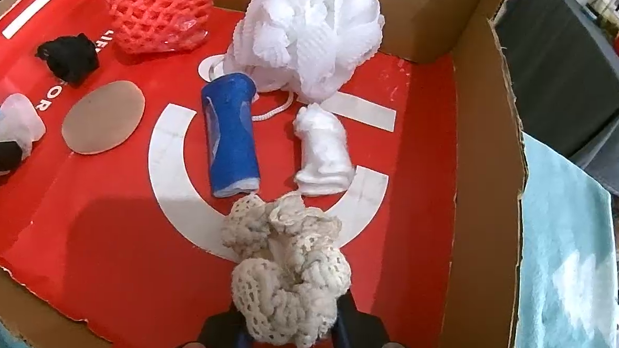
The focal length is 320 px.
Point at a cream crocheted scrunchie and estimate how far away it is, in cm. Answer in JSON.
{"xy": [288, 276], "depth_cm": 10.3}
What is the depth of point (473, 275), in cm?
10.7
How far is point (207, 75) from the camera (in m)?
0.196
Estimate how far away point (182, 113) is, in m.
0.179
